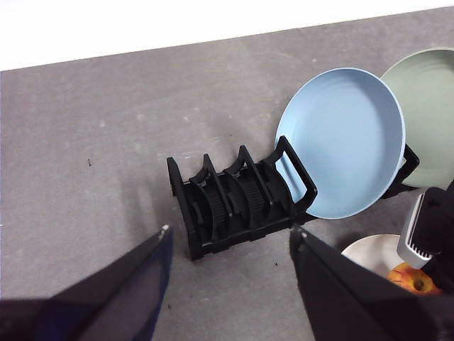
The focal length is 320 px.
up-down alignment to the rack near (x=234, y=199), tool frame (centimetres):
13.6 down
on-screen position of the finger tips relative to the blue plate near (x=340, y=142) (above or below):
below
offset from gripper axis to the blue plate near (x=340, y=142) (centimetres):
15.0 right, then 5.0 down
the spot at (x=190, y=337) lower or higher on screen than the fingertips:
lower
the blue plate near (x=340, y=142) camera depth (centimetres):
45.4
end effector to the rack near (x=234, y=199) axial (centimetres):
32.6
